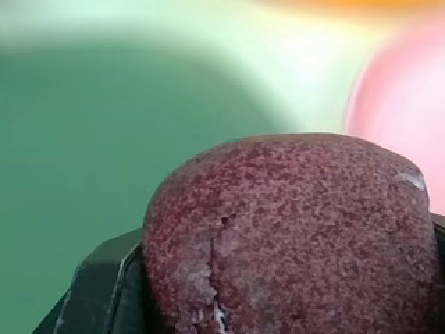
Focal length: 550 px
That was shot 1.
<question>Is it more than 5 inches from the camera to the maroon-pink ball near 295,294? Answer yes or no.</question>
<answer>No.</answer>
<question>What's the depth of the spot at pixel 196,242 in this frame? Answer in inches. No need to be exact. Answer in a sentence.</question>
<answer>The spot at pixel 196,242 is at a depth of 3 inches.</answer>
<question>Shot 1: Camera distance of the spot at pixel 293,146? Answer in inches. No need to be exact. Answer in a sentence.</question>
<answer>The distance from the camera to the spot at pixel 293,146 is 3 inches.</answer>
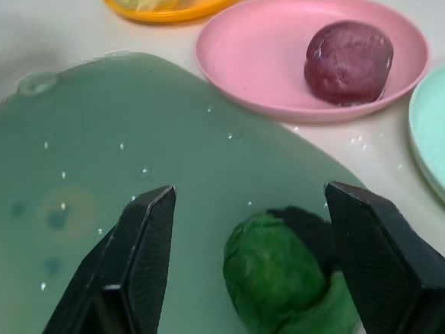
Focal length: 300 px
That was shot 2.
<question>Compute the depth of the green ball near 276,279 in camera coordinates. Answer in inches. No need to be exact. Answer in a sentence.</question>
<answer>Seen from the camera, the green ball near 276,279 lies at a depth of 4 inches.</answer>
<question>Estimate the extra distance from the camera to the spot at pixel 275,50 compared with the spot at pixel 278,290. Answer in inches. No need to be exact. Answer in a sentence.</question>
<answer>The extra depth of the spot at pixel 275,50 over the spot at pixel 278,290 is 7 inches.</answer>
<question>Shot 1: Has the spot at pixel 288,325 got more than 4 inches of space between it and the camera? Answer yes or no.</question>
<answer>No.</answer>
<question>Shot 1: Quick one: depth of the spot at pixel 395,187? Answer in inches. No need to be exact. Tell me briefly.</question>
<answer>The depth of the spot at pixel 395,187 is 3 inches.</answer>
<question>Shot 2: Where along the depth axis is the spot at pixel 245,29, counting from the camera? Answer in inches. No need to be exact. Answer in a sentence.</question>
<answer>The spot at pixel 245,29 appears at a camera distance of 12 inches.</answer>
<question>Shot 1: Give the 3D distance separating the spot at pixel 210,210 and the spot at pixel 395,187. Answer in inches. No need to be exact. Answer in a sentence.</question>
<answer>The distance of the spot at pixel 210,210 from the spot at pixel 395,187 is about 1 inch.</answer>
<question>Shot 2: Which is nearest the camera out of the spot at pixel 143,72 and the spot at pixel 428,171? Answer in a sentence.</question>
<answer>Comparing the spot at pixel 143,72 with the spot at pixel 428,171, the nearer to the camera is the spot at pixel 428,171.</answer>
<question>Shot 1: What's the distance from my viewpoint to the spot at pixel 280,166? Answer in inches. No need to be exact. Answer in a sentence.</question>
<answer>The range from the camera to the spot at pixel 280,166 is 3 inches.</answer>
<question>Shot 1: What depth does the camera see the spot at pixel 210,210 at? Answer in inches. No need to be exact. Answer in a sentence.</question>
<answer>In camera coordinates, the spot at pixel 210,210 has a depth of 3 inches.</answer>
